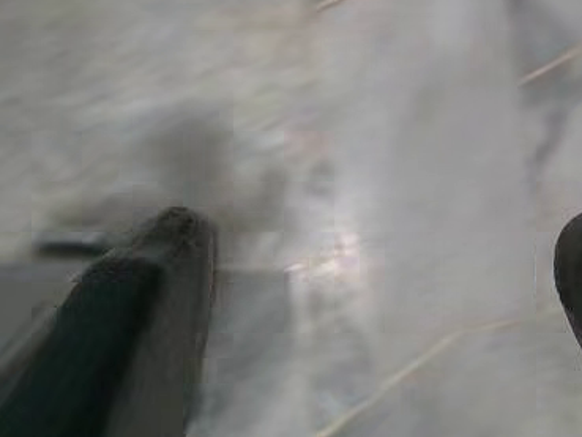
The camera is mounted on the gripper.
Operator: What is the direct line distance between the spot at pixel (172, 100) and the spot at pixel (133, 142), in meters? Tell me briefly.
Robot: My estimate is 0.057 m.
Operator: Depth of the spot at pixel (172, 100) from the viewer, in meters? Tell me briefly.
Robot: 0.640 m or so.
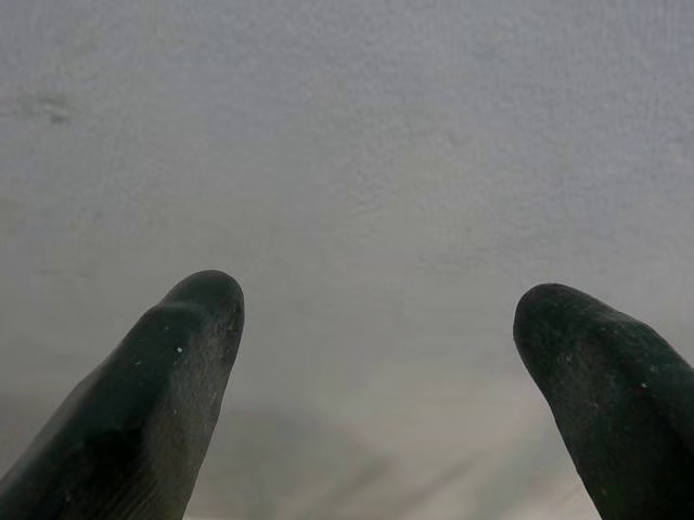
Operator: What is the direct line distance between the spot at pixel (312, 221) and the spot at pixel (617, 421), in meters? Tell me briefly.
Robot: My estimate is 0.198 m.
Operator: Depth of the spot at pixel (477, 440) from the viewer, in meters? Tell me briefly.
Robot: 0.452 m or so.
